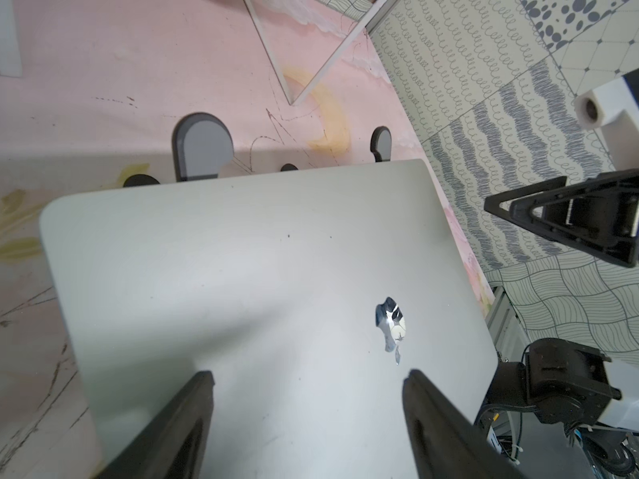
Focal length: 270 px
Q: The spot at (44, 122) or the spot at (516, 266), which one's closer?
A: The spot at (44, 122)
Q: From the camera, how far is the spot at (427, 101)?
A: 0.693 metres
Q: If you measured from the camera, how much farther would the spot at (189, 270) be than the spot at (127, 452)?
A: 0.046 metres
